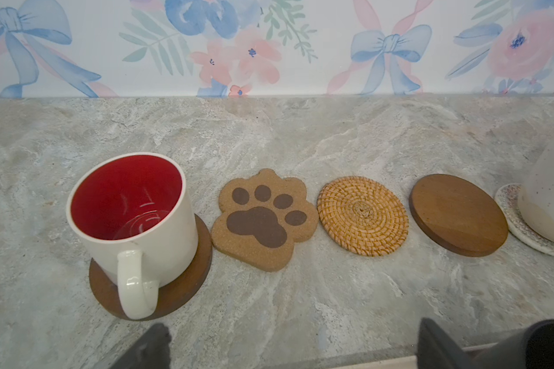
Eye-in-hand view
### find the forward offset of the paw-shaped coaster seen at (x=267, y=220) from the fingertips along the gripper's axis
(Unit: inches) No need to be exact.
8 inches

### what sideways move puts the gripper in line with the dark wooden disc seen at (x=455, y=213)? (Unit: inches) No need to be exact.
right 8 inches

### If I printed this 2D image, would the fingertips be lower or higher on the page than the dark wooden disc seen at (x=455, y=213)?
lower

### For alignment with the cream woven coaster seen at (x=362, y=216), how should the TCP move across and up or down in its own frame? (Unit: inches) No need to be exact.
right 4 inches, then down 4 inches

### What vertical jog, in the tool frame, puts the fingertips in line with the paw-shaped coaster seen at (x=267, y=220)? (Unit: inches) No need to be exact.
down 4 inches

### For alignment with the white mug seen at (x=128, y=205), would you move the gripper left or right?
left

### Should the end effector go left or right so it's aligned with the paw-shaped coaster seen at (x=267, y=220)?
left

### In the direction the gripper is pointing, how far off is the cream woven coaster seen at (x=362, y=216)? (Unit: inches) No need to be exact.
9 inches

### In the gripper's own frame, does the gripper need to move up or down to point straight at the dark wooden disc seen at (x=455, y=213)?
down

